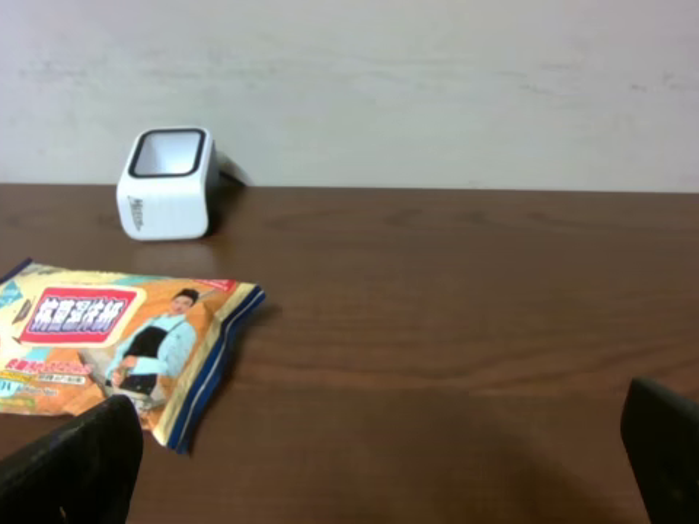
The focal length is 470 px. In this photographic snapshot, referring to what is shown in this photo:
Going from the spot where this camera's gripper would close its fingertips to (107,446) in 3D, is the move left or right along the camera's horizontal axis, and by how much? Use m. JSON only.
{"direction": "left", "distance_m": 0.044}

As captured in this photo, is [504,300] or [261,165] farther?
[261,165]

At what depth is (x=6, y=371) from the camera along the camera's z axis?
317mm

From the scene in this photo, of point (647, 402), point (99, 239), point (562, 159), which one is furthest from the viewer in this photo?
point (562, 159)

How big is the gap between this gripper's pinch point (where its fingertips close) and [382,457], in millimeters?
200

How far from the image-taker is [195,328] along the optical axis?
1.029 ft

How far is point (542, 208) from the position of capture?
1.811 feet

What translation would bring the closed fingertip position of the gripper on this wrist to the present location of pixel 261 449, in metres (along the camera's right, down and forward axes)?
(-0.057, 0.077, 0.190)

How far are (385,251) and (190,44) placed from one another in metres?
0.325

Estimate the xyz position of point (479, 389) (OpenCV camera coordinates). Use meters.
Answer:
(0.089, 0.087, 0.319)

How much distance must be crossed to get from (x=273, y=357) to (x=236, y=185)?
333 millimetres

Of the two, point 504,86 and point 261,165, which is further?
point 261,165

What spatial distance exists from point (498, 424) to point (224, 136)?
465mm

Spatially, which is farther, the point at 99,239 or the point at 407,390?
the point at 99,239

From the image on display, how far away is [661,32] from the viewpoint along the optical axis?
489 millimetres

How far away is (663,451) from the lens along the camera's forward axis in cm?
7.6

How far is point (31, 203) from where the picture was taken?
23.60 inches

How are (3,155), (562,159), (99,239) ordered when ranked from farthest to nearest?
(3,155) > (562,159) > (99,239)

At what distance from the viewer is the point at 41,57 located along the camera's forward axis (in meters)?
0.560

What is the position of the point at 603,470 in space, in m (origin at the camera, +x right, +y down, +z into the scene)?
(0.146, 0.120, 0.263)

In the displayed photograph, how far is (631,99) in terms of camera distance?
526 mm

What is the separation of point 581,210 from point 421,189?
0.637 feet

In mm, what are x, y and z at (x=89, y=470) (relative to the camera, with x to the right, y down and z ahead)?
(-40, 32, 75)

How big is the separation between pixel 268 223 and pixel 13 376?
0.923 feet

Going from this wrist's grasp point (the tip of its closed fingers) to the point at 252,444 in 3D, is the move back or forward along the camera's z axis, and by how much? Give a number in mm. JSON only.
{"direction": "forward", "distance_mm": 194}

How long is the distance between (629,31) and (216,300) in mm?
507

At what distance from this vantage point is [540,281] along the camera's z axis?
16.75 inches
